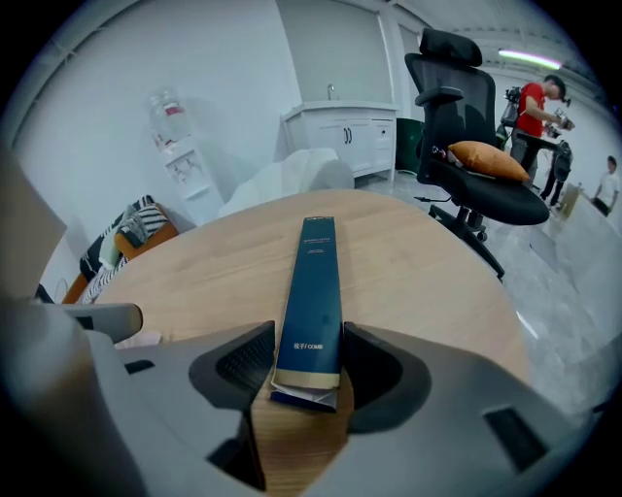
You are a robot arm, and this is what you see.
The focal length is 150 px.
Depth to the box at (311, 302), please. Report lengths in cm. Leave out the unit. 10.4
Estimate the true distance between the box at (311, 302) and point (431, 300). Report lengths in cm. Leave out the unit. 10.4
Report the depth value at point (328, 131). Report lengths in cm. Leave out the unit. 87.4
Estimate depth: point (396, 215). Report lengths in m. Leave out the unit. 0.199
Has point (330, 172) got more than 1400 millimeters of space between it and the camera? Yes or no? No.
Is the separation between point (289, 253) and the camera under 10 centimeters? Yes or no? No.
